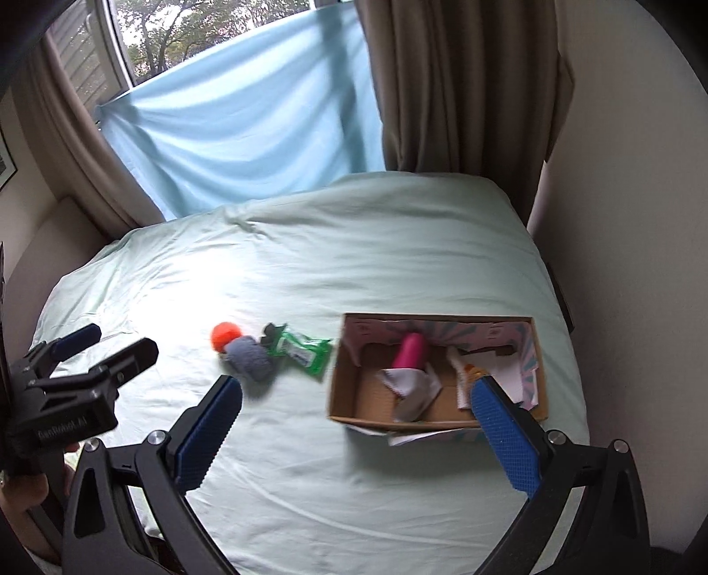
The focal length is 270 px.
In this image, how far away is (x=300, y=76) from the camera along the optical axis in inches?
26.67

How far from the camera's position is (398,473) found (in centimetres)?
37.1

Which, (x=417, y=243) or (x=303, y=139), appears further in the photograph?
(x=303, y=139)

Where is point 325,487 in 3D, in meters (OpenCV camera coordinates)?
(-0.048, 0.308, 0.375)

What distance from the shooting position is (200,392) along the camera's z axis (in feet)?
1.665

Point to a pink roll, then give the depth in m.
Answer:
(410, 350), 0.412 m

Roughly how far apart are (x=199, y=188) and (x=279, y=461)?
1208mm

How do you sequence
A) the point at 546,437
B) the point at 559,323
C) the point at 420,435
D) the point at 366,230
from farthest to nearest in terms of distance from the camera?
the point at 366,230 → the point at 559,323 → the point at 420,435 → the point at 546,437

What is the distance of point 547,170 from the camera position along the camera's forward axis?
62.7 centimetres

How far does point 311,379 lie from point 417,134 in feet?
2.302

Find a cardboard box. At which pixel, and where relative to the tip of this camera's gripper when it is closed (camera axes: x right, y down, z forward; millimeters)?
(340,399), offset (-22, 110, 264)

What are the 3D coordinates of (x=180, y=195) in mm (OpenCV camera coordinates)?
(-868, -538, 1080)

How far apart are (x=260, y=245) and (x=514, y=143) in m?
0.867

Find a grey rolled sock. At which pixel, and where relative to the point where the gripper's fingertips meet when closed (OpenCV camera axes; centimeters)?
(250,359), offset (-19.3, 6.8, 33.9)

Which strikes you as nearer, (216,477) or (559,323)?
(216,477)

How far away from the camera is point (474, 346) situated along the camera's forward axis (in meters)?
0.439

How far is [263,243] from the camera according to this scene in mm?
729

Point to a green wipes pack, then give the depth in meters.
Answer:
(302, 350), 0.492 meters

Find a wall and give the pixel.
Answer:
(629, 177)

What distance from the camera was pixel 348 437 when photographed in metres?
0.423

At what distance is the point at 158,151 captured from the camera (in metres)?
0.862

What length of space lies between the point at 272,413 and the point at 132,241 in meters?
1.106

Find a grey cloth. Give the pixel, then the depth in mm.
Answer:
(410,393), 378 mm
